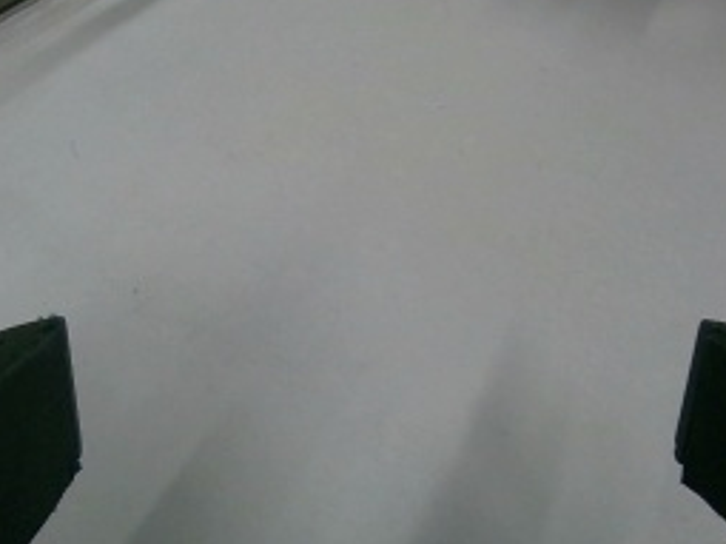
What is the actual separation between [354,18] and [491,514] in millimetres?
177

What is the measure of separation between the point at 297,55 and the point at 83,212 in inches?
3.67

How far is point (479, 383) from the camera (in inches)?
5.69

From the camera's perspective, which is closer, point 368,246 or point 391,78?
point 368,246

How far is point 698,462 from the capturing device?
8.5 centimetres

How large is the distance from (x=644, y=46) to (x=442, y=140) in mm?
114

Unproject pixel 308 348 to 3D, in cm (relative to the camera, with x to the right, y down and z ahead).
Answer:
(-1.3, 1.8, 14.1)

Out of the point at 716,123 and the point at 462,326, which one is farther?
the point at 716,123

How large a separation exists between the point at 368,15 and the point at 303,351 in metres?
0.145

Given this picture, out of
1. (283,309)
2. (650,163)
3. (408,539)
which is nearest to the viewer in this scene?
(408,539)

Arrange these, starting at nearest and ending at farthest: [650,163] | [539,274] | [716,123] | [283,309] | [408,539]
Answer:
[408,539] → [283,309] → [539,274] → [650,163] → [716,123]

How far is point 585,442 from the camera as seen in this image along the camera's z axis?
14.0cm

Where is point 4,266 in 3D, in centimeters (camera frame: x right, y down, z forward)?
(-8.3, -0.1, 13.8)

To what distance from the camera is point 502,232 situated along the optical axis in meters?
0.176

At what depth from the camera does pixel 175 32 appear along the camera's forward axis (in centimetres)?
20.3

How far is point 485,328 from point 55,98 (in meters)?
0.137

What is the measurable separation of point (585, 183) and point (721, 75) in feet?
0.332

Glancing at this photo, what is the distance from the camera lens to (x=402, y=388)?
0.139 meters

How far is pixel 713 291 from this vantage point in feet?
0.581

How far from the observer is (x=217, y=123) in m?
0.181

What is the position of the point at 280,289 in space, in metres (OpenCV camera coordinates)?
(-0.020, 0.004, 0.149)

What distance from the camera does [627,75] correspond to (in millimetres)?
238

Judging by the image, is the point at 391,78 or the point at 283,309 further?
the point at 391,78
